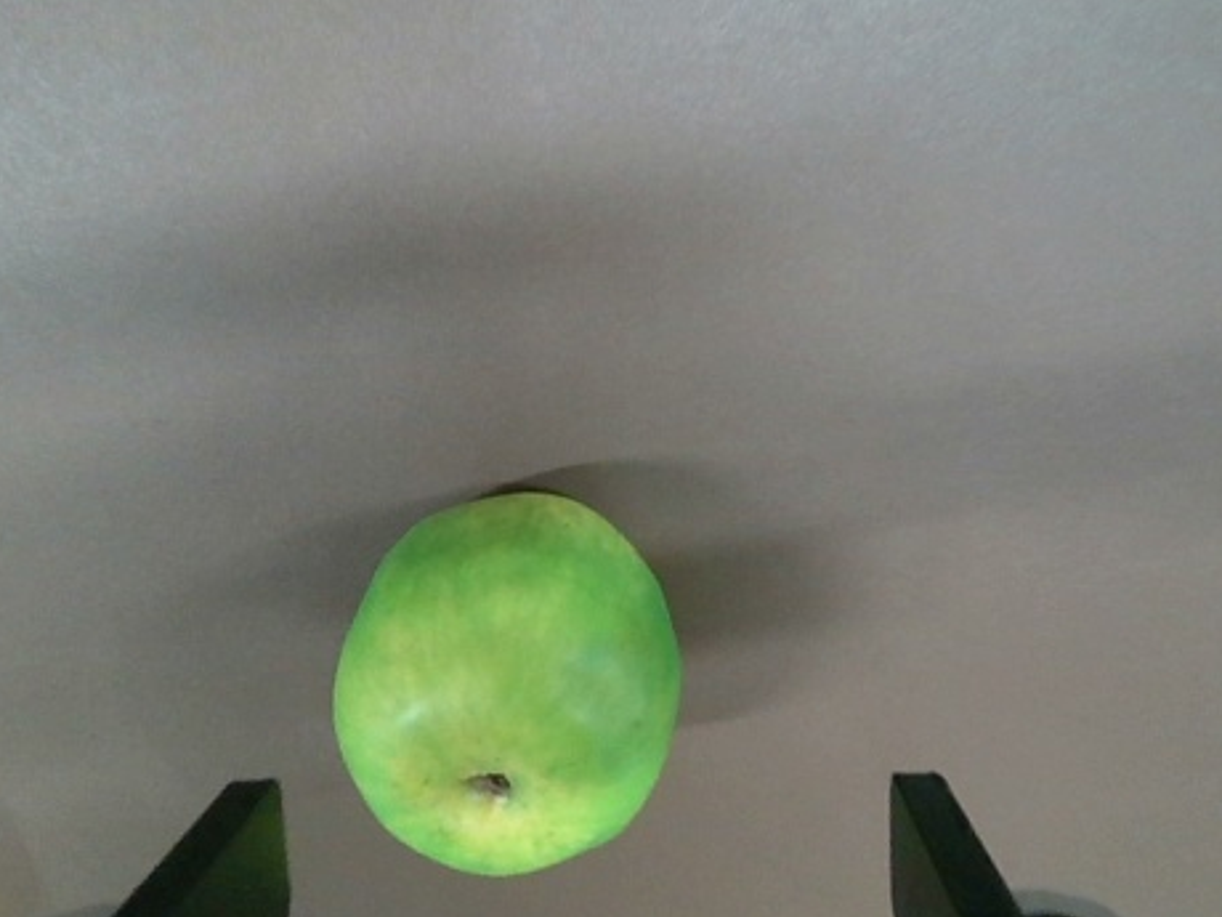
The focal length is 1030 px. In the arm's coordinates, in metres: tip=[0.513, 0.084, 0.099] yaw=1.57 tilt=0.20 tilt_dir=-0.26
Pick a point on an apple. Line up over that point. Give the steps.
Apple: at (506, 687)
Spot straight below the gripper: (614, 633)
Error right in the image ~ -0.020 m
Error up in the image ~ -0.004 m
Image right, in the arm's axes = (cos(yaw), sin(yaw)) = (cos(1.57), sin(1.57)) = (0.001, 1.000)
Image up, in the arm's axes = (-sin(yaw), cos(yaw)) = (-1.000, 0.001)
Move = error right * image right + error up * image up = -0.020 * (0.001, 1.000) + (-0.004) * (-1.000, 0.001) = (0.004, -0.020) m
New position = tip + move = (0.513, 0.084) + (0.004, -0.020) = (0.517, 0.064) m
Distance to move = sqrt(0.004**2 + (-0.020)**2) = 0.02040 m
Lined up before moving (within 0.02 m)? 0.02040 >= 0.02, so no
